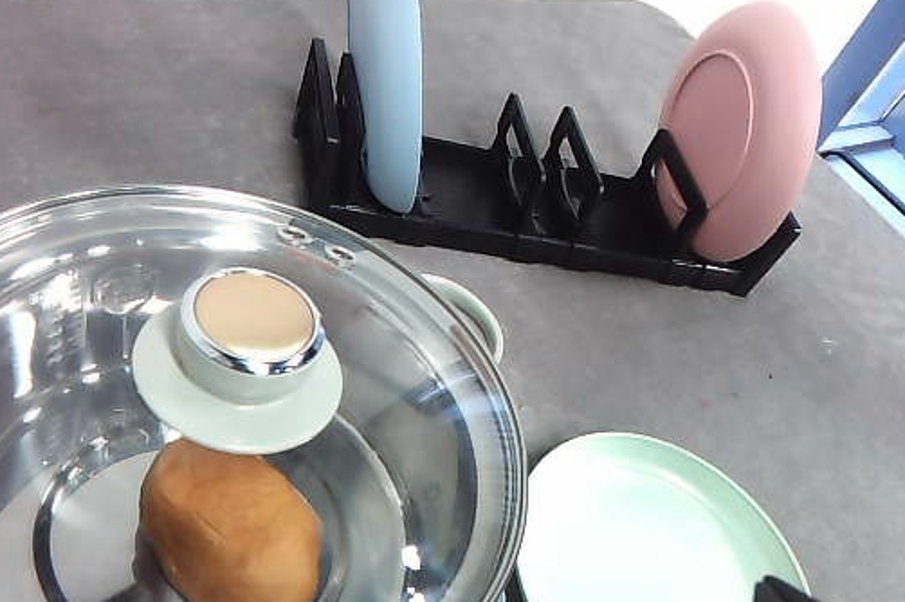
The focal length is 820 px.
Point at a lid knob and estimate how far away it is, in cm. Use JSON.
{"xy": [247, 327], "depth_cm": 26.7}
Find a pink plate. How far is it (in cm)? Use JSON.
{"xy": [740, 127], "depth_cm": 63.1}
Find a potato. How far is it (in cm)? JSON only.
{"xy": [229, 539], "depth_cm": 32.4}
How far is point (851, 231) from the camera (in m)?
0.910
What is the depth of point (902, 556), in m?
0.615
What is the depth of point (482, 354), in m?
0.380
